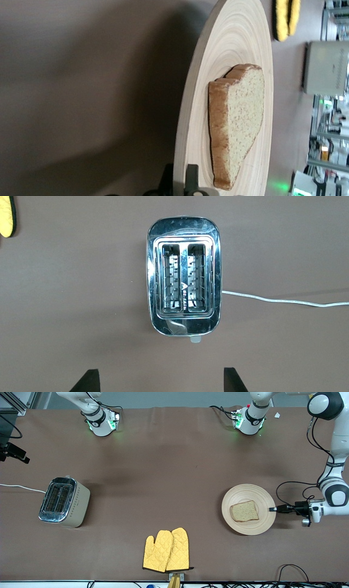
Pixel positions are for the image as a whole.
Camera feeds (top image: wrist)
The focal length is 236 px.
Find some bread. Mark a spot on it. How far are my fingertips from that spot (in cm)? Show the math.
Where the fingertips would meet: pixel (181, 186), depth ≈ 16.4 cm
Bread: pixel (239, 116), depth ≈ 21.6 cm
Forward = object depth - fingertip depth = 21.6 - 16.4 = 5.2 cm
Right of the fingertips ≈ 5.1 cm
Down from the fingertips ≈ -4.5 cm
Distance = sqrt(forward^2 + right^2 + down^2) = sqrt(5.2^2 + 5.1^2 + (-4.5)^2) = 8.6 cm
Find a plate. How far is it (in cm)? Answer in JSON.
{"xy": [233, 41], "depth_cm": 22.5}
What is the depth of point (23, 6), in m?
0.125
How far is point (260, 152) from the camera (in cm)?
33.9
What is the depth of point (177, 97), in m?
0.255
